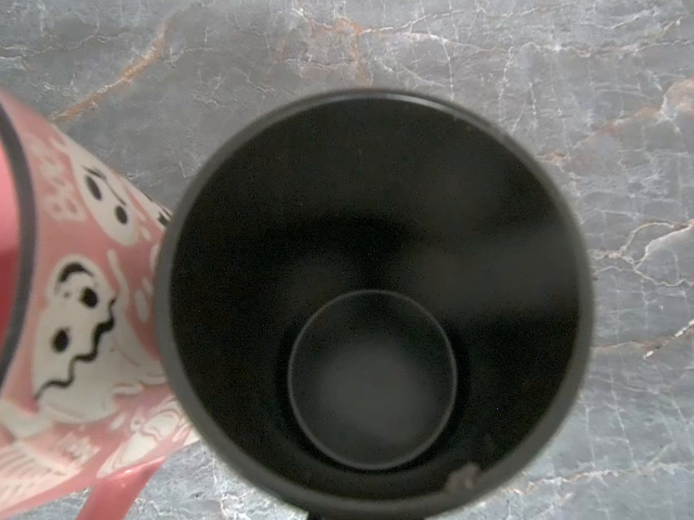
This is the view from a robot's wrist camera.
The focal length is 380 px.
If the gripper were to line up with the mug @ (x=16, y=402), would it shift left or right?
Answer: left
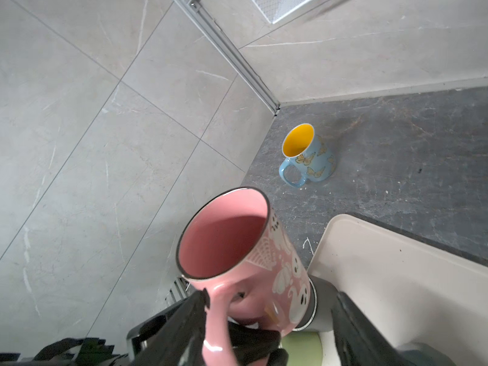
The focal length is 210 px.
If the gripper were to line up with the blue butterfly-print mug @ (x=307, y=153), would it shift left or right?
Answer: right
